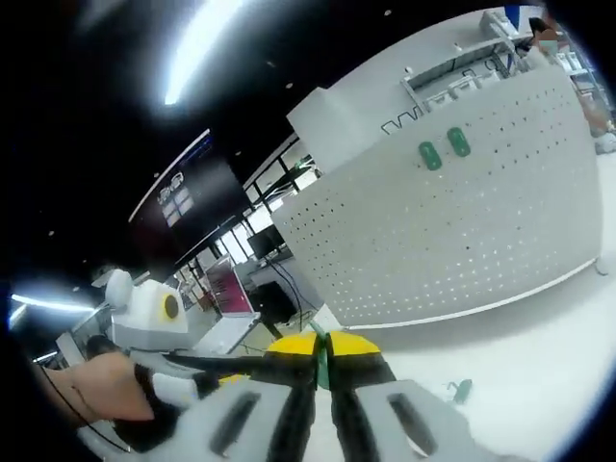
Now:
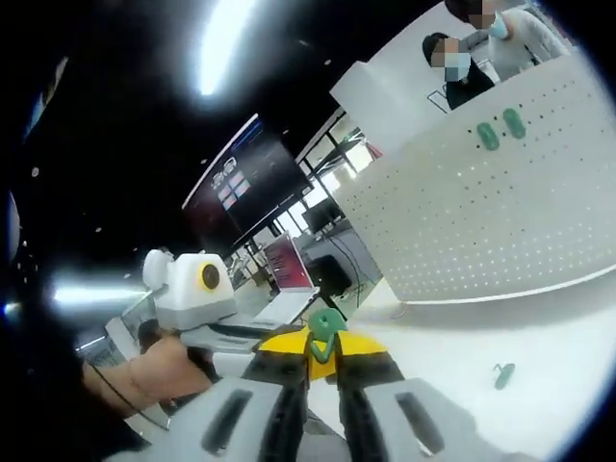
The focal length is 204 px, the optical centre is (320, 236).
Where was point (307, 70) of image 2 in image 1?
[268, 92]
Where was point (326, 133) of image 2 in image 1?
[278, 158]
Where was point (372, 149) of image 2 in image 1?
[318, 174]
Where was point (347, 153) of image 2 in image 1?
[297, 180]
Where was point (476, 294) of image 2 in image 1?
[424, 314]
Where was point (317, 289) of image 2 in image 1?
[257, 314]
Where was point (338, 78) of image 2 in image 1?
[296, 103]
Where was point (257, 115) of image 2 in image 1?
[209, 130]
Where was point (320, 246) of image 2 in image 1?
[264, 273]
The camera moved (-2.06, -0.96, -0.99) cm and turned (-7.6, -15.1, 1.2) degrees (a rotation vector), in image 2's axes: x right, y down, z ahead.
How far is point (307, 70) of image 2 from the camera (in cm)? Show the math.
Same point in image 1: (268, 92)
Lens distortion: too large to triangulate
Depth ≈ 200.4 cm
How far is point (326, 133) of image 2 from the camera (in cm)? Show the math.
Same point in image 1: (278, 158)
Lens distortion: too large to triangulate
Depth ≈ 403.2 cm
